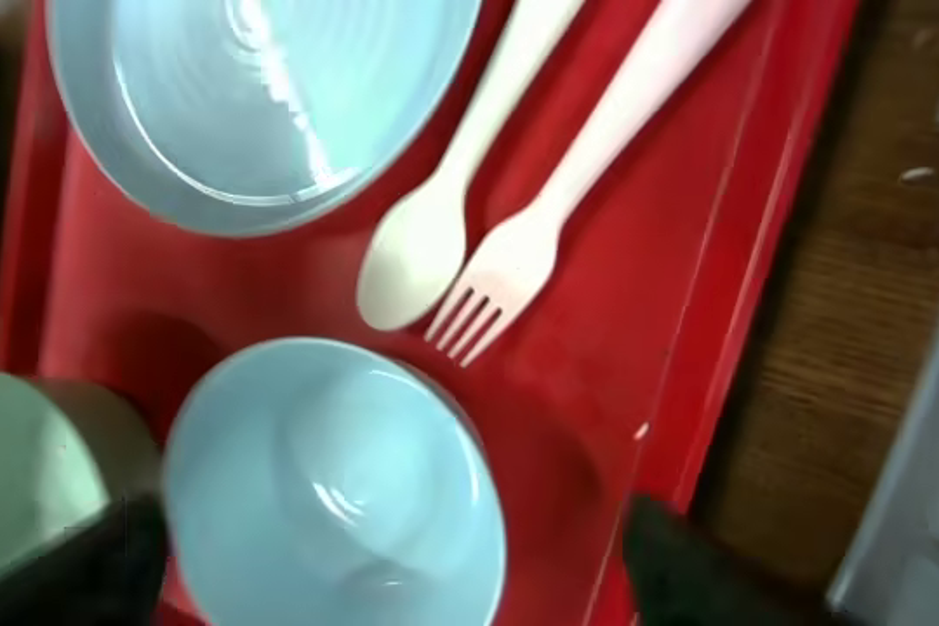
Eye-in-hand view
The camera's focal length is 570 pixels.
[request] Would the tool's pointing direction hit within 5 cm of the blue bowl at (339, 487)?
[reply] nope
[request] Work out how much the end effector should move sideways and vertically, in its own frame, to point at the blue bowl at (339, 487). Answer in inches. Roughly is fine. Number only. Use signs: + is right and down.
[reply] (-1, 3)
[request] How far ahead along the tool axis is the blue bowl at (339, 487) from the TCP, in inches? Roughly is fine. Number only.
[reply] 4
